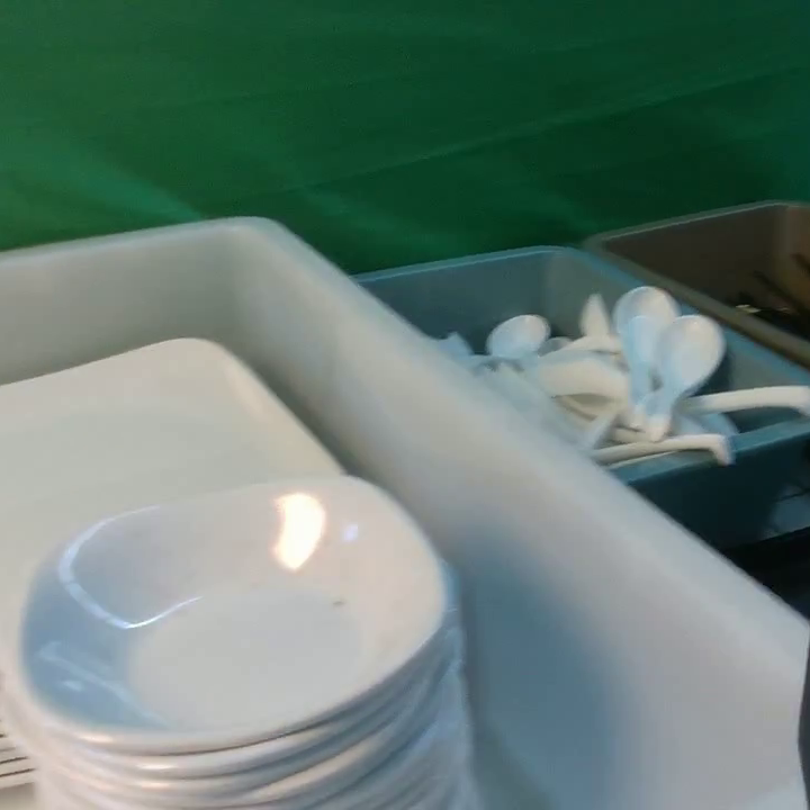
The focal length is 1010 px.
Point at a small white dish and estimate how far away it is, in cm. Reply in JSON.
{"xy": [239, 605], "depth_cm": 33.4}
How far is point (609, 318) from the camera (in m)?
0.635
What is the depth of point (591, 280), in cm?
70.8
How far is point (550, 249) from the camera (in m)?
0.724
